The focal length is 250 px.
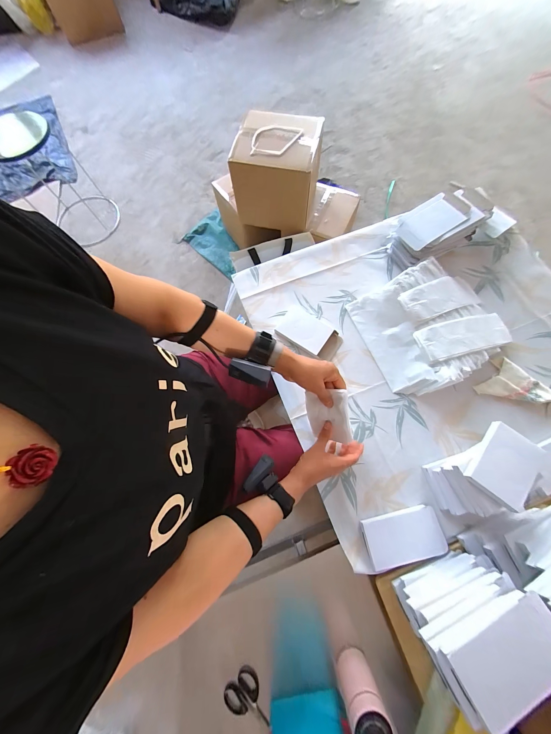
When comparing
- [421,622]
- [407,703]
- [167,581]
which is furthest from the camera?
[407,703]

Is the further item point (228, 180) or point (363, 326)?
point (228, 180)

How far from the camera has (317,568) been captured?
74.4cm

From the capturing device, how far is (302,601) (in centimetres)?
67.2

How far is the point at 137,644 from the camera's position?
25.3 centimetres

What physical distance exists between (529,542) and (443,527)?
0.130 metres

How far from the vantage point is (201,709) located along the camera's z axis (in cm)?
51.6

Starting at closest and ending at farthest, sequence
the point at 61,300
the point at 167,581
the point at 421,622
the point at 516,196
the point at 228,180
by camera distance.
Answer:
the point at 61,300
the point at 167,581
the point at 421,622
the point at 228,180
the point at 516,196

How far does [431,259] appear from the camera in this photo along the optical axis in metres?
0.614

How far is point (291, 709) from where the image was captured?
1.547 feet

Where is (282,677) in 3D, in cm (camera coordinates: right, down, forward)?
(1.5, 65.3, 52.7)

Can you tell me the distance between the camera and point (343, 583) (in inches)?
27.17

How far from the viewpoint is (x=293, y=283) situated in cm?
69.0

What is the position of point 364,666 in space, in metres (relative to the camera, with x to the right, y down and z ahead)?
(0.168, 0.567, 0.475)

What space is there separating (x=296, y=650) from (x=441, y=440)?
1.915 feet

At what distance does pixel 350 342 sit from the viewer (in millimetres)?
644

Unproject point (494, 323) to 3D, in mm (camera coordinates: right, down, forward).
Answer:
(539, -108, 618)

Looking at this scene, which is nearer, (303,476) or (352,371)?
(303,476)

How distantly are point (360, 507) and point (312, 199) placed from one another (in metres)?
1.205

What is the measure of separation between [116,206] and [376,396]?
1.837 m

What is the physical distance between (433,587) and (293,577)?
0.439 m

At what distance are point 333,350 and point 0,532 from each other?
0.592 meters
